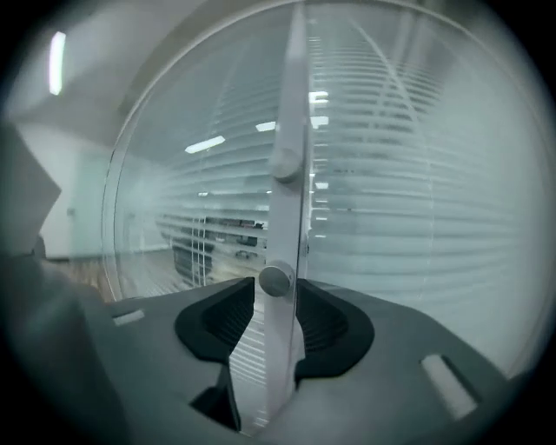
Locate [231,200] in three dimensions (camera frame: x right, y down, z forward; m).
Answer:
(-0.069, -0.029, 0.184)

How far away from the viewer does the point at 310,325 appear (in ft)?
0.24

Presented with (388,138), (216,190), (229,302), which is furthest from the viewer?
(216,190)

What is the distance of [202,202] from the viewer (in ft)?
0.68

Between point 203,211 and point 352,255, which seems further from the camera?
point 203,211

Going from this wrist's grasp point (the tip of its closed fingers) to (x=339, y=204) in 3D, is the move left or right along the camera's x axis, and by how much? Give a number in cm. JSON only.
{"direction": "right", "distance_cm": 7.3}

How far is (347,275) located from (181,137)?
42.6 centimetres

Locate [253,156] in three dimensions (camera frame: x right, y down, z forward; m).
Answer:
(-0.036, -0.089, 0.172)

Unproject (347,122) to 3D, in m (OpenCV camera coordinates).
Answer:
(0.085, -0.121, 0.130)

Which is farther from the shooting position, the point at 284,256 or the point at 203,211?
the point at 203,211

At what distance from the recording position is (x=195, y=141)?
0.22 m

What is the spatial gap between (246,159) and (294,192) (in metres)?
0.10

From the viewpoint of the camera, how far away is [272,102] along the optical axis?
0.535 ft

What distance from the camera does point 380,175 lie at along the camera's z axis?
0.388 feet

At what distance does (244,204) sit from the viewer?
0.18 m

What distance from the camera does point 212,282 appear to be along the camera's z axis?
19.9 centimetres

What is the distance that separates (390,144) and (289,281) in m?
0.18

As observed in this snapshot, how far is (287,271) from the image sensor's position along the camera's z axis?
0.11 meters

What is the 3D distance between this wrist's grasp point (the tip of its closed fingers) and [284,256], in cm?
2.6

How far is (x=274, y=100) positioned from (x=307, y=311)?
264mm

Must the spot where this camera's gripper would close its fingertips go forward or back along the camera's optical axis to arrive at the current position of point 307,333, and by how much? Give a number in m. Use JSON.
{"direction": "back", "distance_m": 0.032}

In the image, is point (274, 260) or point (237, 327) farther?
point (274, 260)

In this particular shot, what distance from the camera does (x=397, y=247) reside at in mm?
111

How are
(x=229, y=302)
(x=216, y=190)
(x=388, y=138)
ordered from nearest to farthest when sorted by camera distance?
1. (x=229, y=302)
2. (x=388, y=138)
3. (x=216, y=190)

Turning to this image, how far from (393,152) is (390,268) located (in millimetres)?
131

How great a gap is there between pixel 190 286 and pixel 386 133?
40.5cm

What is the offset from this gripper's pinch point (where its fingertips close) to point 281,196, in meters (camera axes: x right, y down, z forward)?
(0.010, -0.076, 0.023)
